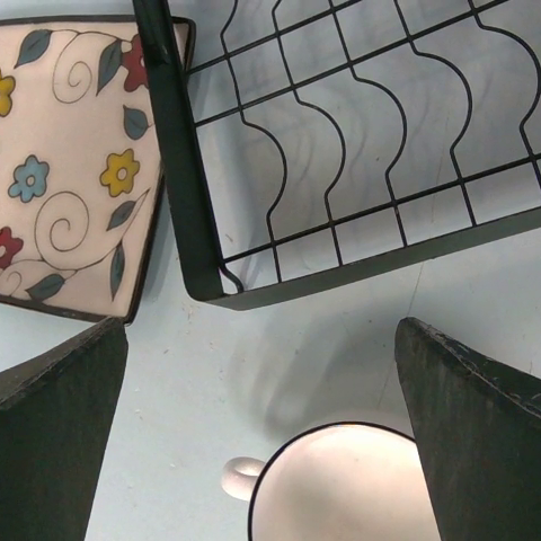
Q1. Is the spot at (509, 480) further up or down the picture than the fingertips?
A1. down

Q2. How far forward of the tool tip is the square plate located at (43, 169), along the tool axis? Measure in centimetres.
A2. 20.4

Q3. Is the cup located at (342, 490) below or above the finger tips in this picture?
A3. below

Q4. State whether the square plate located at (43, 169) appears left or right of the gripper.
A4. left

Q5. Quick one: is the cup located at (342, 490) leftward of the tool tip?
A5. no

